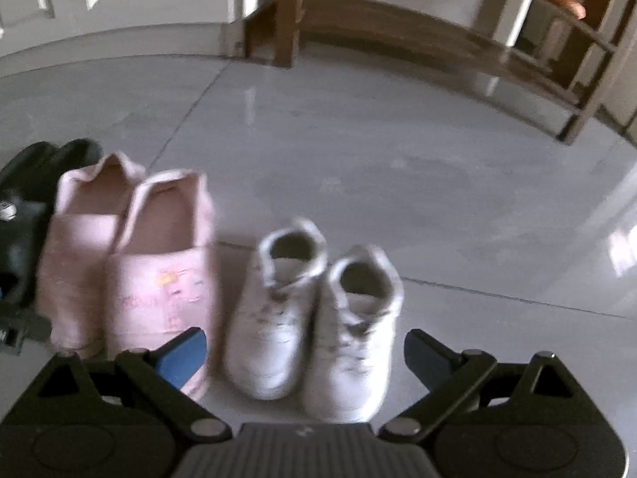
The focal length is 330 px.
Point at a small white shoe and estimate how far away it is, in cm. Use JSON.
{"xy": [345, 386], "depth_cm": 23.0}
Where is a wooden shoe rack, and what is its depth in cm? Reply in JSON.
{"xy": [298, 9], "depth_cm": 46.2}
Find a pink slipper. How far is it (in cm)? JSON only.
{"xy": [163, 284], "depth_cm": 23.9}
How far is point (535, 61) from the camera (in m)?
0.629
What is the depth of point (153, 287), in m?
0.235
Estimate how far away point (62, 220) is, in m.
0.264
